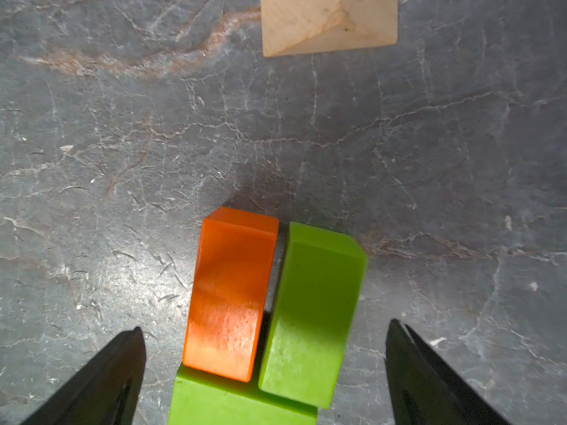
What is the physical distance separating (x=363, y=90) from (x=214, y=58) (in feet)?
0.232

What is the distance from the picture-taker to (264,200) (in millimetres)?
137

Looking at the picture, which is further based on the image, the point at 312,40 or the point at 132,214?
the point at 132,214

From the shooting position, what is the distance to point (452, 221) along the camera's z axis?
0.139 metres

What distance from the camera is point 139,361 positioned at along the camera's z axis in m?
0.086

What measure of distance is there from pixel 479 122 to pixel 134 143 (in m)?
0.161

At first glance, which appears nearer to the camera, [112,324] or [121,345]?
[121,345]

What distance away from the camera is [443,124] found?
5.17 inches

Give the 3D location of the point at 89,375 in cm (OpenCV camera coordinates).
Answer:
(-5.0, 3.9, 6.9)

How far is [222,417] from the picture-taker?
0.109 meters

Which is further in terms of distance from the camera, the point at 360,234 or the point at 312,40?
the point at 360,234

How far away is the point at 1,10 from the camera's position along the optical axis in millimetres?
122

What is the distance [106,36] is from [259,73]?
7.8cm

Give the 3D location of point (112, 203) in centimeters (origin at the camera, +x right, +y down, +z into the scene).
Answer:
(-8.9, -0.5, 13.8)

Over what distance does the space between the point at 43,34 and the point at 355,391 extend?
0.230m

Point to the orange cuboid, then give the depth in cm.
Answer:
(229, 295), 10.4 cm

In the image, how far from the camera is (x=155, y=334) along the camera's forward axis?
0.149 meters

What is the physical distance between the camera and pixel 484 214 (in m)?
0.138

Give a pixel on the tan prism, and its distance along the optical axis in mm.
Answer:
(329,6), 98 mm
